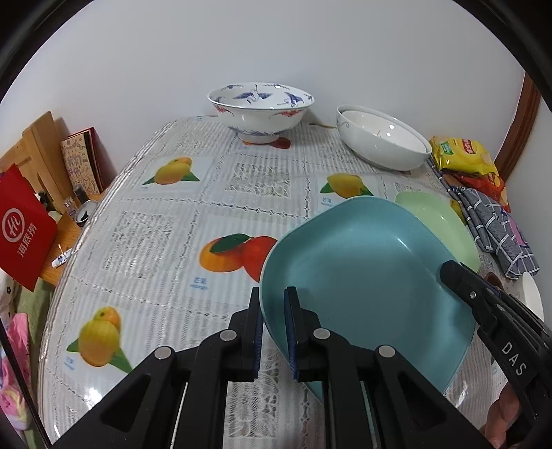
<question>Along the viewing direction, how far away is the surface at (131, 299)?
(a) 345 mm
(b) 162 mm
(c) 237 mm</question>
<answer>(b) 162 mm</answer>
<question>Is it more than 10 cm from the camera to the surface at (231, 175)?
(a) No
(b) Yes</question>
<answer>(b) Yes</answer>
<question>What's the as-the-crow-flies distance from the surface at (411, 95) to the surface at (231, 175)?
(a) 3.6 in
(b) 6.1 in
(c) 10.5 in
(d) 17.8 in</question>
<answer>(d) 17.8 in</answer>
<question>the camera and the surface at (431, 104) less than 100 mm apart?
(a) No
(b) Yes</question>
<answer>(a) No</answer>
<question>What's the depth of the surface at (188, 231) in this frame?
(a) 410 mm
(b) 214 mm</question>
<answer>(b) 214 mm</answer>
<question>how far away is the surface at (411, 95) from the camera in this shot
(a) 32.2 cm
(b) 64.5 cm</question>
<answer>(a) 32.2 cm</answer>
